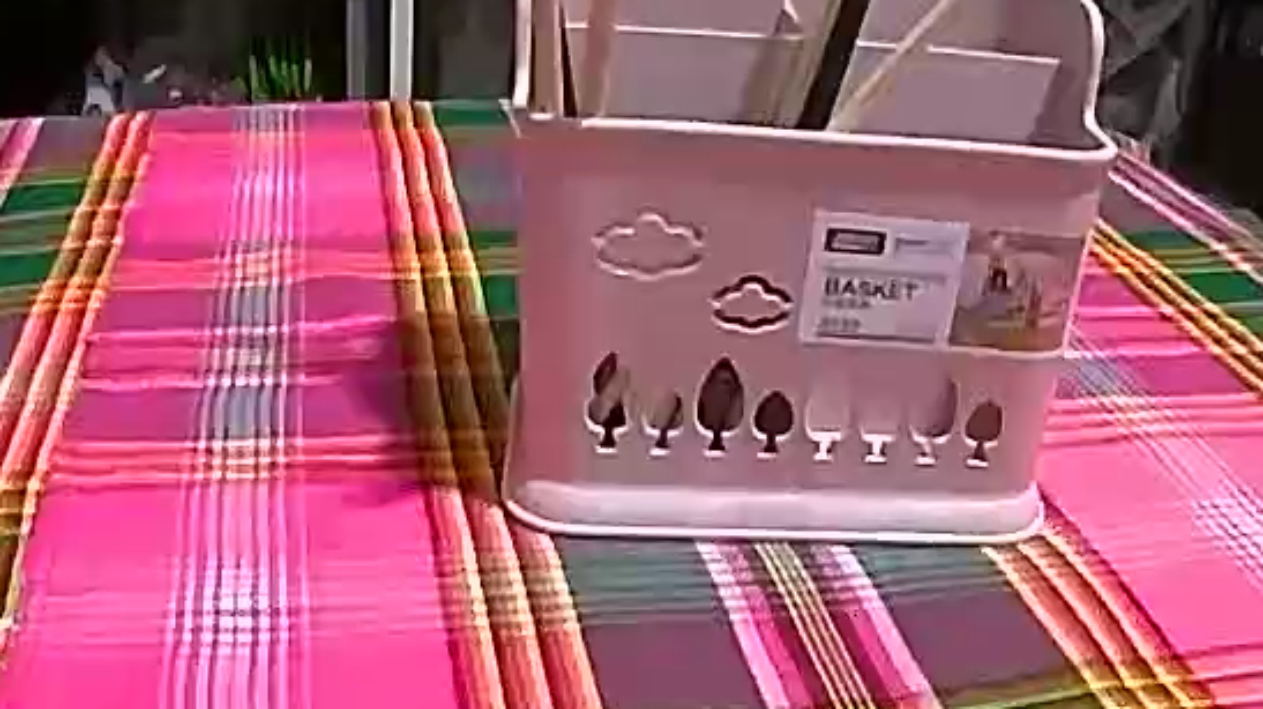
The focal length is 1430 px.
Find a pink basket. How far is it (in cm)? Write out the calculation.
Pixel: (770, 336)
Edges: (520, 232), (1086, 244)
Size in the image = √((1086 − 520)² + (244 − 232)²) = 566 px
Physical size ≈ 13.8 cm
Distance from the camera = focal length × physical size ÷ size in the image = 1430 × 13.8 ÷ 566 = 34.9 cm
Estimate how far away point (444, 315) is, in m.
0.477
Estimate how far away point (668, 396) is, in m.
0.360
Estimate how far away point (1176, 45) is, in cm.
160.4
